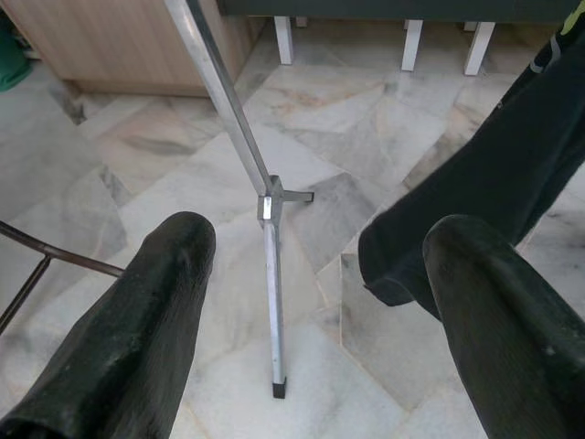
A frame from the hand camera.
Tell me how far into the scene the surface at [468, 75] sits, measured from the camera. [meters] 1.085 m
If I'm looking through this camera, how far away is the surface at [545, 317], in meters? 0.063 m
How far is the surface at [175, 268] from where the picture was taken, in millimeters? 75 mm
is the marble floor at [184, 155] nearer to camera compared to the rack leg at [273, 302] no
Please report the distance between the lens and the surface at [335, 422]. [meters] 0.646 m
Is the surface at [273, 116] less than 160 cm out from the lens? yes
